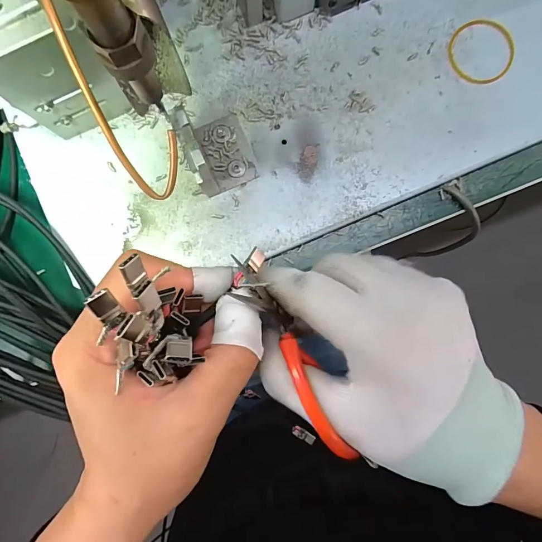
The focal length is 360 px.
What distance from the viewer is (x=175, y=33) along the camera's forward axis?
0.867 ft

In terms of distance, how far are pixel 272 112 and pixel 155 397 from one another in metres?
0.210

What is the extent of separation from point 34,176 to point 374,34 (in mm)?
270

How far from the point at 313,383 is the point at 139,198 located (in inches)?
7.21

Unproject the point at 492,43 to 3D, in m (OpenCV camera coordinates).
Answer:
(0.160, -0.164, 0.260)

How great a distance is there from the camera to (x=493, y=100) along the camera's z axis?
26.1 centimetres

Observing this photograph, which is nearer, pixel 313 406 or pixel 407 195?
pixel 313 406

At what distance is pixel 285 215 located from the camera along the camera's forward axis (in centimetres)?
25.8

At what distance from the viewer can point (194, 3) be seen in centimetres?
26.5

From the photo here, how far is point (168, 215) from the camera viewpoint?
26.0cm

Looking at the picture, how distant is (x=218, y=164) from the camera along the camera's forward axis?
0.257 m

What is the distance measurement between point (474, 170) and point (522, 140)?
0.119ft

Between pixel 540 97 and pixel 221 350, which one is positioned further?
pixel 540 97

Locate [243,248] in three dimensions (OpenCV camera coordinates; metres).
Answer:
(-0.020, -0.016, 0.259)

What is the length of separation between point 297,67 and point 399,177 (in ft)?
0.358

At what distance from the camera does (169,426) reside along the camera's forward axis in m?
0.139

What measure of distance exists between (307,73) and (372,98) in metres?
0.051

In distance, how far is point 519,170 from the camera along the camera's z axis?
270 millimetres

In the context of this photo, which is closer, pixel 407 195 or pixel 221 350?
pixel 221 350

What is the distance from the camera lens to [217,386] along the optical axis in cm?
14.1

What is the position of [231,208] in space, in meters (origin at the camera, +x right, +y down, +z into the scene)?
(-0.029, -0.045, 0.259)
